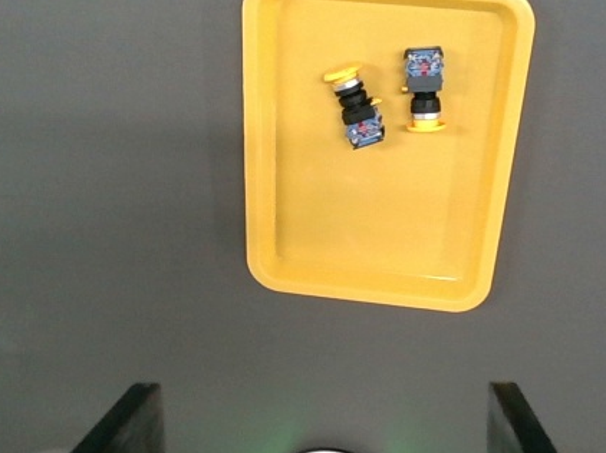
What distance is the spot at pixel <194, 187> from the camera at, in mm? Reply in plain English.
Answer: I'd estimate 637 millimeters.
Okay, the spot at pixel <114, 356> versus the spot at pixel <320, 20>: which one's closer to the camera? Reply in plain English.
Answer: The nearer one is the spot at pixel <320, 20>.
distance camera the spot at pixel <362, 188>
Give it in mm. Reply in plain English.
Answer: Approximately 592 millimeters.
